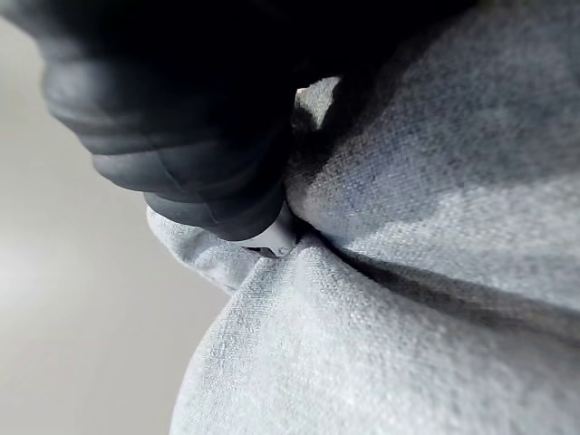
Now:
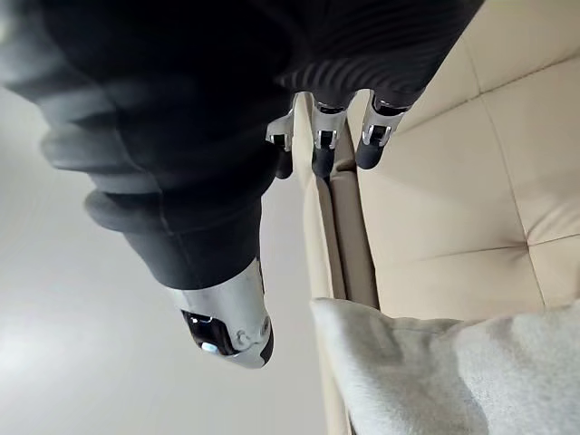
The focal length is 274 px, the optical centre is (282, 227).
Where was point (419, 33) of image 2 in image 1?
on the gripper
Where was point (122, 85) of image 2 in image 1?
on the gripper
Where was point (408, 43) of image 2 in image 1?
on the gripper
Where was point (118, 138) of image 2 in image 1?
on the gripper
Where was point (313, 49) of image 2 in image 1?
on the gripper
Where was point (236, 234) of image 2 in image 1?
on the gripper
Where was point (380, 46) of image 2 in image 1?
on the gripper
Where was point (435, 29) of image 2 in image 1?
on the gripper
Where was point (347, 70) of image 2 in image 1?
on the gripper
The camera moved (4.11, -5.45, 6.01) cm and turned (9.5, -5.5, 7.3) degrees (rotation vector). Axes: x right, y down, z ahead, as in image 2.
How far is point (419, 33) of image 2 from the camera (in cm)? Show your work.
Same point in image 1: it moves with the camera, so can't triangulate
Depth by eye ~ 6.2 cm
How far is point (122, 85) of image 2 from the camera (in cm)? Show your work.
Same point in image 1: it moves with the camera, so can't triangulate
Depth by eye ~ 4.3 cm
